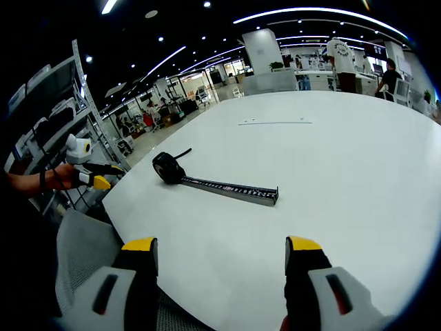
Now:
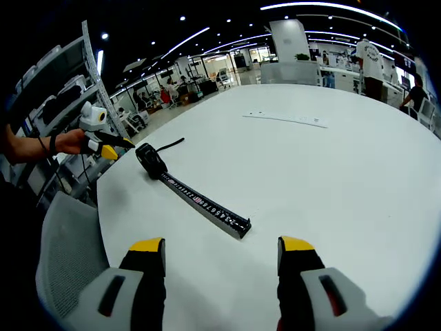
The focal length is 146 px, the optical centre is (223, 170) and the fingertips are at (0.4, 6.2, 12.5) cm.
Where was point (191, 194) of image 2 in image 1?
[220, 186]
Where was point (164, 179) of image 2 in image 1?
[186, 182]
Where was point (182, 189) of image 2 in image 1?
[209, 185]
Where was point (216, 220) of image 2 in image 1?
[249, 198]
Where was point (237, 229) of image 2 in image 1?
[270, 198]
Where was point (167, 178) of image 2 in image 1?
[188, 180]
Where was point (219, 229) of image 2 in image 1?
[253, 204]
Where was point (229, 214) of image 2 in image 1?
[260, 190]
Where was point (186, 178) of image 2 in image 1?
[208, 177]
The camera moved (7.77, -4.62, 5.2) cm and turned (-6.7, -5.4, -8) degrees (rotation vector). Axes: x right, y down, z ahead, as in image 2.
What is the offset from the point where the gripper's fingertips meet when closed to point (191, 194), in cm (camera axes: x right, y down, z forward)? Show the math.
Match in image 1: (220, 186)
Lens distortion: small
Corrected for the turn = (220, 186) rotated by (6.7, 5.4, 8) degrees = (233, 169)
Disparity in x = 233 - 191 = 42 px
Pixels from centre = 233 - 223 = 10 px
Depth = (focal length * move right - pixels from centre * move ahead) / disparity = (146 * 7.77 - 10 * 5.2) / 42 = (1134.42 - 52) / 42 = 1082.42 / 42 = 25.8 cm
Right of the camera: about -5.7 cm
Down from the camera: about 4.4 cm
From the fingertips = (right, down, depth) - fingertips = (-5.7, 4.4, 25.8) - (0.4, 6.2, 12.5) = (-6.1, -1.8, 13.3) cm
Would closing now pinch that exact spot? no
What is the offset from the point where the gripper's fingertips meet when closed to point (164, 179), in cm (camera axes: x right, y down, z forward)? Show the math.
Match in image 1: (186, 182)
Lens distortion: too large to triangulate
Depth by eye: about 32.1 cm
Right of the camera: about -13.8 cm
Down from the camera: about 2.1 cm
From the fingertips = (right, down, depth) - fingertips = (-13.8, 2.1, 32.1) - (0.4, 6.2, 12.5) = (-14.2, -4.1, 19.6) cm
Would closing now pinch that exact spot? no
